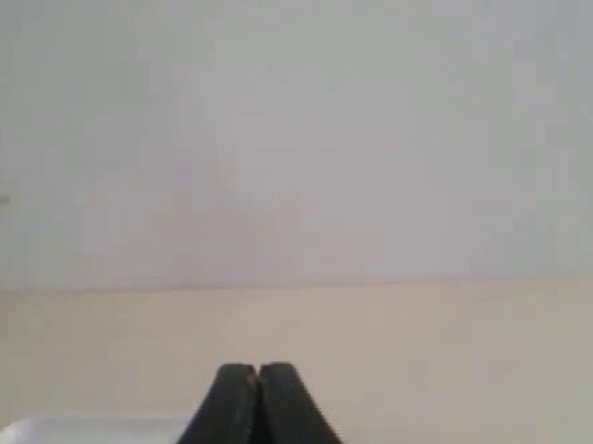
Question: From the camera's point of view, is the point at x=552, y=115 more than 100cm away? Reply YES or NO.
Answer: NO

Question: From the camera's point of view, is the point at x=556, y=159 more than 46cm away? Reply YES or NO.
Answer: YES

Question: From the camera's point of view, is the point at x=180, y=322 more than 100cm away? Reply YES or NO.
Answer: NO

